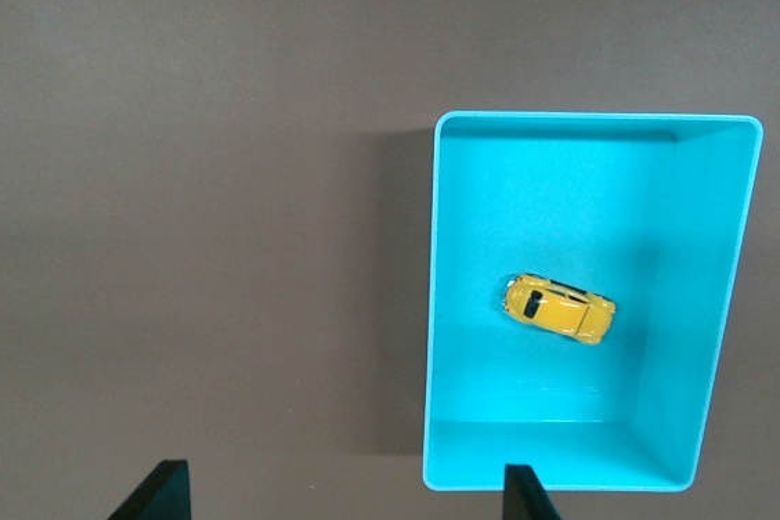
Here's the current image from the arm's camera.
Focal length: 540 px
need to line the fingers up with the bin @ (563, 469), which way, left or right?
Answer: right
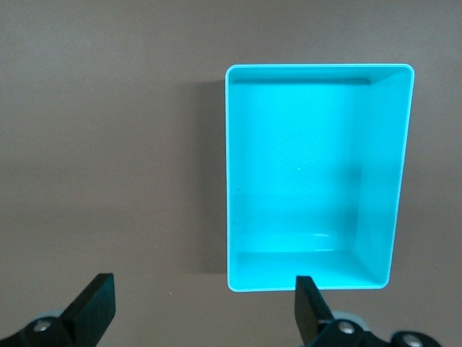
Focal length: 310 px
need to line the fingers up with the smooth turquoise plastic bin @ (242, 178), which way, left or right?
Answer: right
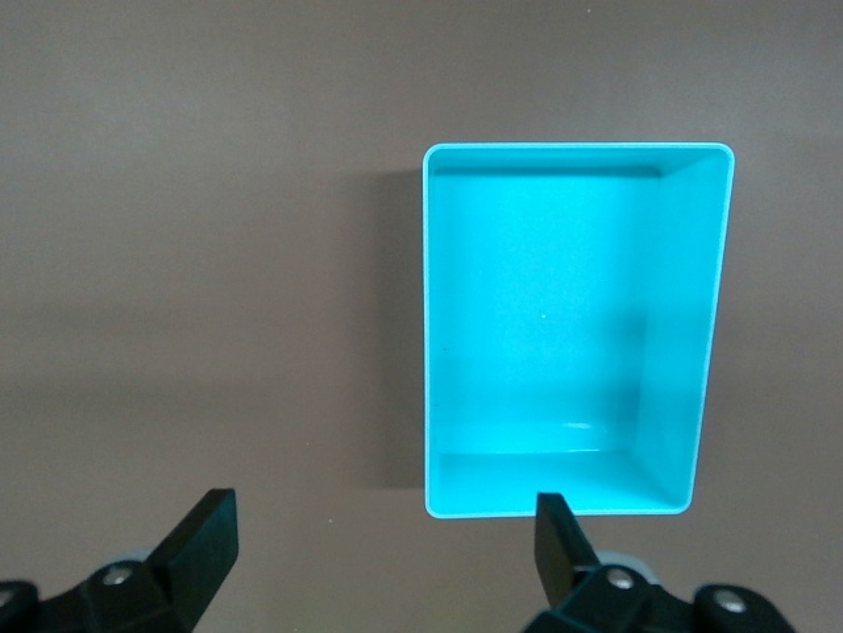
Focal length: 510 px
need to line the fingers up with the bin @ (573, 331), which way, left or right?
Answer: right
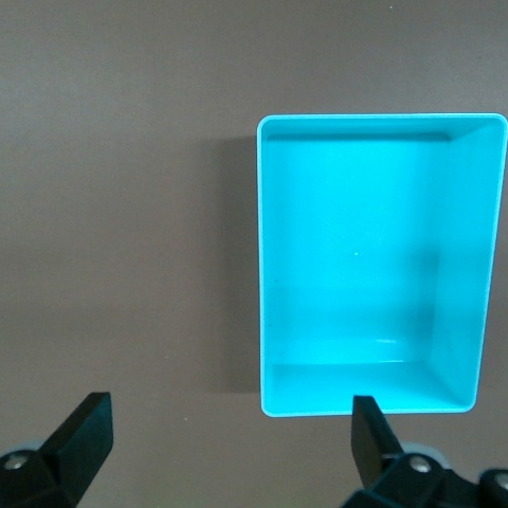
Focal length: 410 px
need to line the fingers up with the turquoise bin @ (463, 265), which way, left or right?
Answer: right
